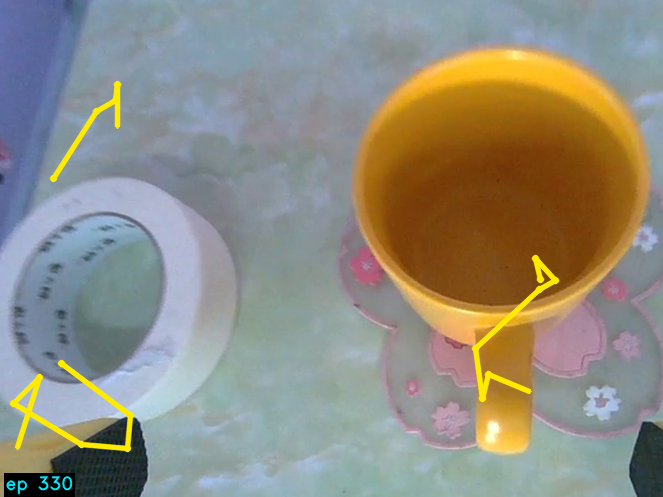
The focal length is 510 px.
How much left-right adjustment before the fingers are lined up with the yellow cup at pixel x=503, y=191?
right by 2.1 inches
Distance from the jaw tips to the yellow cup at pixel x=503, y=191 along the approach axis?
6.0 inches
